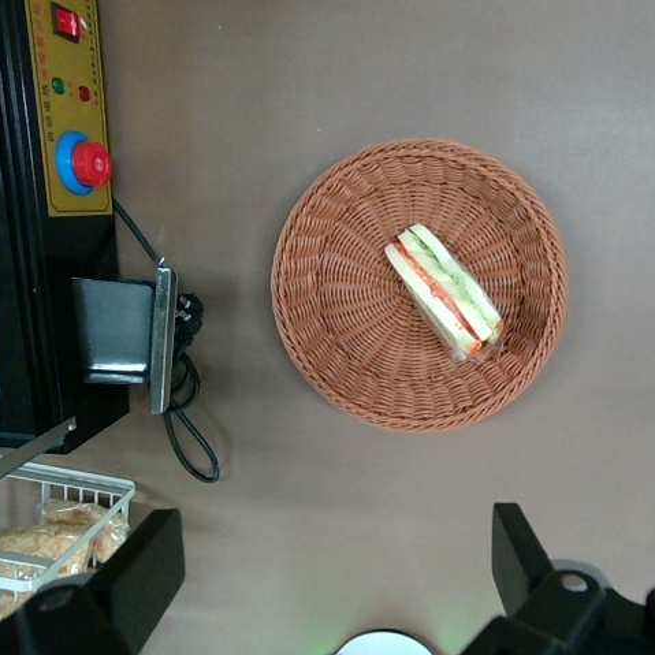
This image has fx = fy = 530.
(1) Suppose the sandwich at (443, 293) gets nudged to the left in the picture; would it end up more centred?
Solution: yes
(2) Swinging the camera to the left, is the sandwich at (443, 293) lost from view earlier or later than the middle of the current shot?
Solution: earlier
